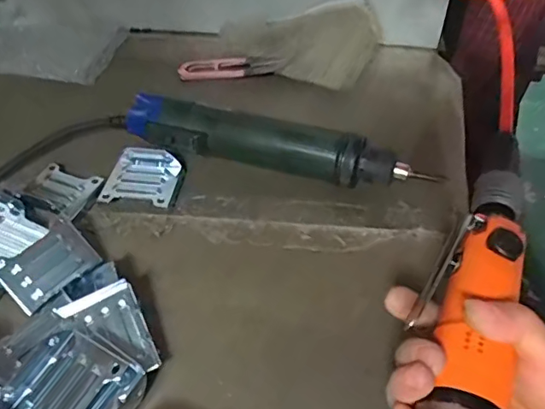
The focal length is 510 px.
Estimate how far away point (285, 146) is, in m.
0.39
